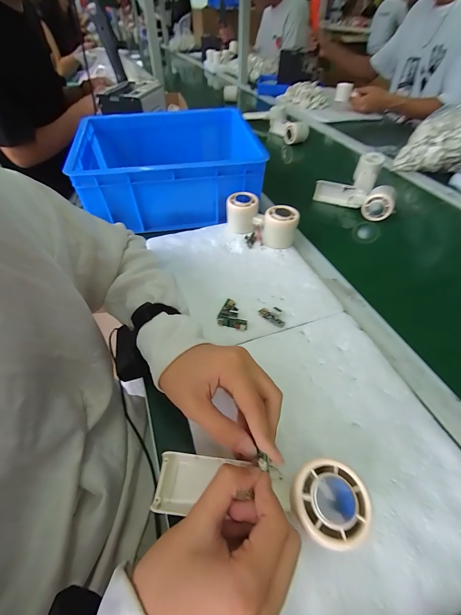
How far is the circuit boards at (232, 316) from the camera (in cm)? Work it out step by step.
Opposite edges: (230, 298), (230, 327)
Real span ≈ 4.0 cm
Span in pixels = 327 − 298 = 29 px
Focal length ≈ 270 px
Distance from the camera = focal length × real span / span in pixels = 270 × 4.0 / 29 = 37.2 cm
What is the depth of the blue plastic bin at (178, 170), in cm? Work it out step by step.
Opposite edges: (63, 171), (268, 158)
Real span ≈ 42.9 cm
Span in pixels = √((268 − 63)² + (171 − 158)²) = 205 px
Distance from the camera = focal length × real span / span in pixels = 270 × 42.9 / 205 = 56.5 cm
